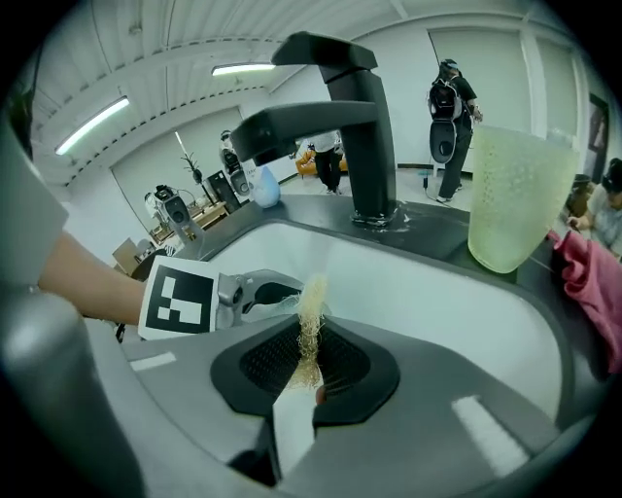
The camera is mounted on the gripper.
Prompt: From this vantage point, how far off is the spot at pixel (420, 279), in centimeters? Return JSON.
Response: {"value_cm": 11.4}

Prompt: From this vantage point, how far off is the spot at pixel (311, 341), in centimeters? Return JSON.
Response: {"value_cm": 9.0}

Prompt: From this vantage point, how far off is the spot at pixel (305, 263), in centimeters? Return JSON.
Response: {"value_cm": 21.7}

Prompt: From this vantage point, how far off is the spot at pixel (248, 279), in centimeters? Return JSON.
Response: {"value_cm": 16.8}

